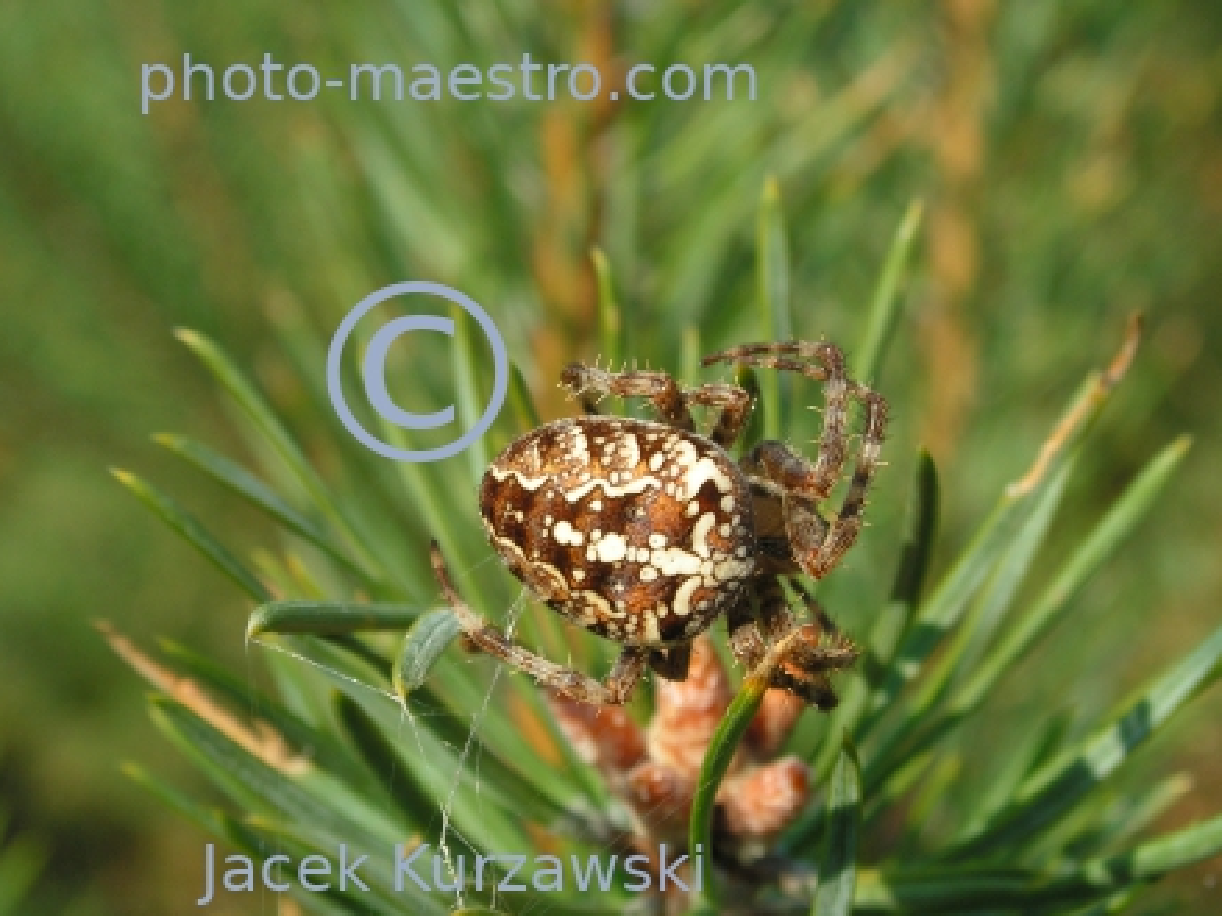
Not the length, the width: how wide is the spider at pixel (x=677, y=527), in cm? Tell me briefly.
About 1.5cm.
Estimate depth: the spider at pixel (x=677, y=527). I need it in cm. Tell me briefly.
Maybe 9.6cm.
